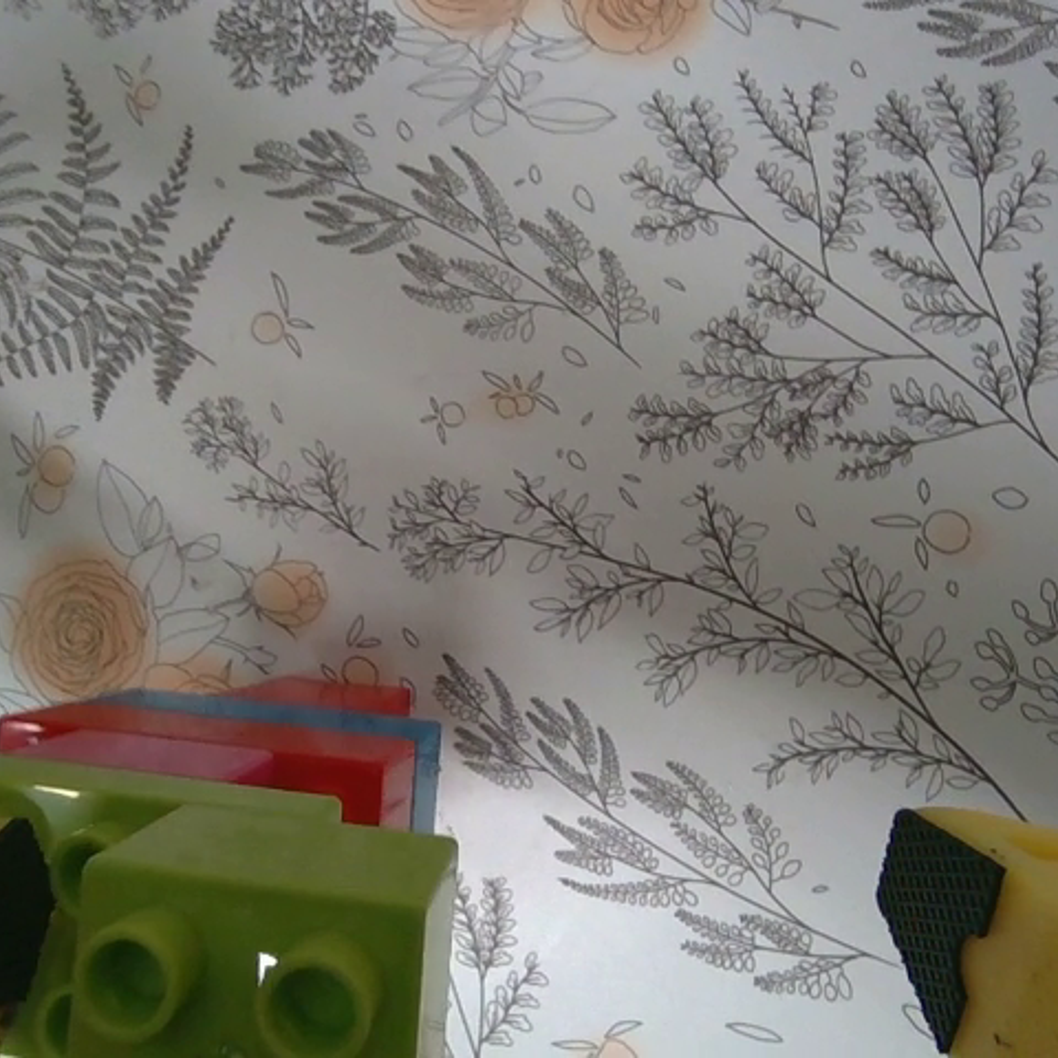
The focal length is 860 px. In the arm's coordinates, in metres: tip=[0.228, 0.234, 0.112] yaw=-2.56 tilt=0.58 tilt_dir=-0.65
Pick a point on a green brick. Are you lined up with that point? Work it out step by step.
Green brick: pixel (241, 935)
Where the gripper would land: (467, 856)
Error right in the image ≈ -0.014 m
Error up in the image ≈ -0.001 m
Image right, in the arm's axes = (cos(yaw), sin(yaw)) = (cos(-2.56), sin(-2.56)) = (-0.836, -0.549)
Image up, in the arm's axes = (-sin(yaw), cos(yaw)) = (0.549, -0.836)
Move = error right × image right + error up × image up = -0.014 × (-0.836, -0.549) + (-0.001) × (0.549, -0.836) = (0.011, 0.009) m
Target = tip + move = (0.228, 0.234) + (0.011, 0.009) = (0.239, 0.243) m
Distance to move = √(0.011² + 0.009²) = 0.014 m
Lined up (within 0.02 m)? 0.014 < 0.02, so yes
